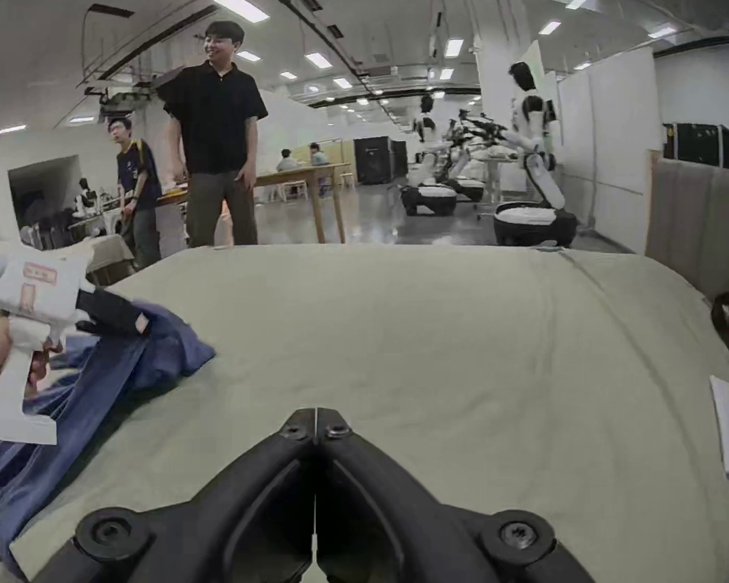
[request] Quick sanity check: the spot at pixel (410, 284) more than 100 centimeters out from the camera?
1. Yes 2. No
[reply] 2. No
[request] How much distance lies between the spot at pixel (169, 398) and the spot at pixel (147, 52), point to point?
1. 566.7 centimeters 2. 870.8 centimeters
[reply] 2. 870.8 centimeters
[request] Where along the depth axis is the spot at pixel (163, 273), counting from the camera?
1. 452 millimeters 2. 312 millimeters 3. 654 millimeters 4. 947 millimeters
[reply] 4. 947 millimeters
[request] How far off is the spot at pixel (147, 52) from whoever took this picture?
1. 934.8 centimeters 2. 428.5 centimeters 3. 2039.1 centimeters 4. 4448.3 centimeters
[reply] 2. 428.5 centimeters
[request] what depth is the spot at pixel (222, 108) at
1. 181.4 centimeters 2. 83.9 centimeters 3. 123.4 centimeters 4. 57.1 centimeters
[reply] 3. 123.4 centimeters
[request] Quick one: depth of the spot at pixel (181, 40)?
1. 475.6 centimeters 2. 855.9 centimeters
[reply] 1. 475.6 centimeters
